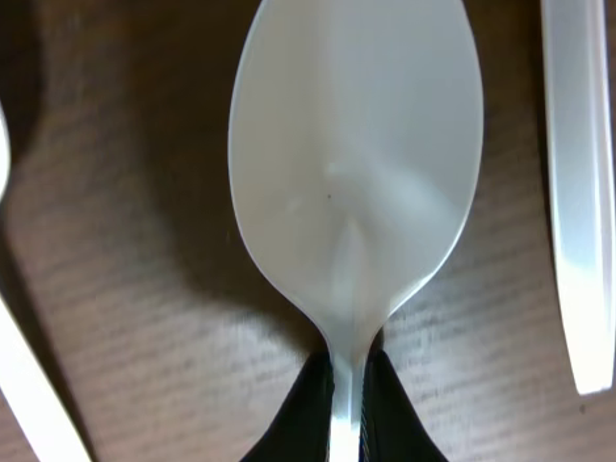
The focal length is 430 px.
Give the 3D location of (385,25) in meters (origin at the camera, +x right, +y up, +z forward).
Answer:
(0.012, 0.031, 0.064)

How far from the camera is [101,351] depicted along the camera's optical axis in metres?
0.097

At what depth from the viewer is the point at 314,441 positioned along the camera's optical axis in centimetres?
5.8

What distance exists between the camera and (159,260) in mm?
86

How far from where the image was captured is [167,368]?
0.325 feet

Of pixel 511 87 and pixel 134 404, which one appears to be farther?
pixel 134 404

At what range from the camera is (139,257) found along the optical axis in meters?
0.086

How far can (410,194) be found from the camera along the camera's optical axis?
2.98 inches

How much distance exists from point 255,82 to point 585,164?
0.058m

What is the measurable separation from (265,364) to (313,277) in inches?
1.03

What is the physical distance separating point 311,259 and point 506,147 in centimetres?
4.1

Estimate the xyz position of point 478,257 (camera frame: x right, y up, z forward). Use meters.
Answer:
(0.034, -0.005, 0.082)

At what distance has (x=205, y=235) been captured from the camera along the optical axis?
83mm

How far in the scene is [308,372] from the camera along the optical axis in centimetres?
8.1

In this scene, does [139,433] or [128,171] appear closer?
[128,171]

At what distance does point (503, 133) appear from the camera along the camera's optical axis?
0.070 metres

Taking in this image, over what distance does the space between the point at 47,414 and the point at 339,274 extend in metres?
0.080

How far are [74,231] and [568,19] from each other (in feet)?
0.302

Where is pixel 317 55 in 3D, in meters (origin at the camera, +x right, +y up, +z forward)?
(0.002, 0.027, 0.066)

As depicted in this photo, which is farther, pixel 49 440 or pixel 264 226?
pixel 49 440

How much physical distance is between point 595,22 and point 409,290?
0.056m
